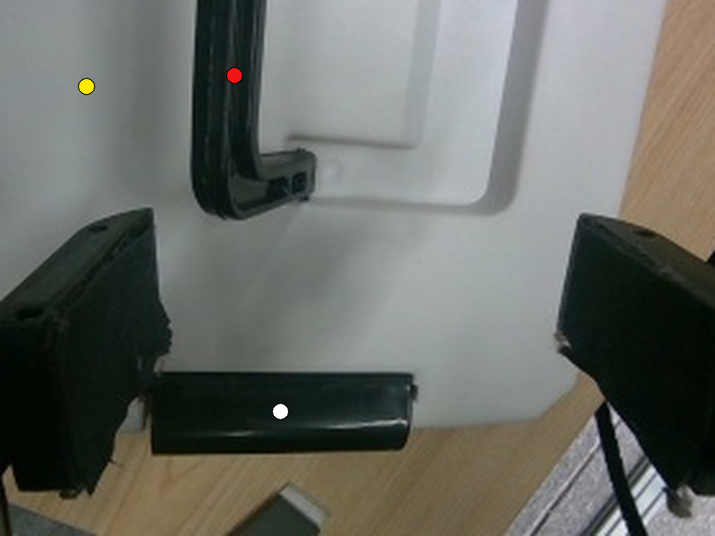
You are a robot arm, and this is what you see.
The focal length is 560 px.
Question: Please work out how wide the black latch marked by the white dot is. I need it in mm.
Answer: 21

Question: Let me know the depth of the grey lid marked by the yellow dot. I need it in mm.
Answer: 122

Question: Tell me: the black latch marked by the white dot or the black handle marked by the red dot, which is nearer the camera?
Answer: black handle

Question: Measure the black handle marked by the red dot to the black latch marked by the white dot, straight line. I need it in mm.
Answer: 92

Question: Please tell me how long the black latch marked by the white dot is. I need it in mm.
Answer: 68

